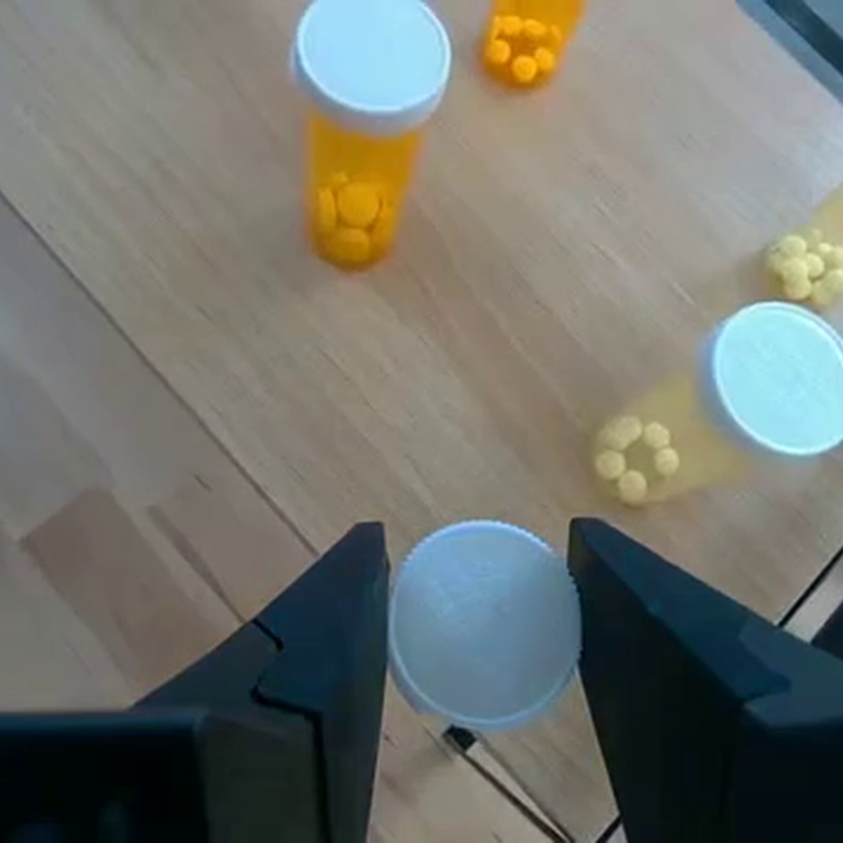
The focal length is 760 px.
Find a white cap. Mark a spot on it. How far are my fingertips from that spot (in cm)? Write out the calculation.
Where the fingertips would meet: pixel (486, 551), depth ≈ 10.9 cm
White cap: pixel (483, 612), depth ≈ 9.6 cm
Ahead = object depth − fingertip depth = 9.6 − 10.9 = -1.3 cm
Right of the fingertips ≈ -0.2 cm
Down from the fingertips ≈ 0.5 cm
Distance = √(ahead² + right² + down²) = √((-1.3)² + (-0.2)² + 0.5²) = 1.4 cm
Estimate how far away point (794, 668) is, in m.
0.065
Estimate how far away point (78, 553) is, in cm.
29.3
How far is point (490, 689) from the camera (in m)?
0.094
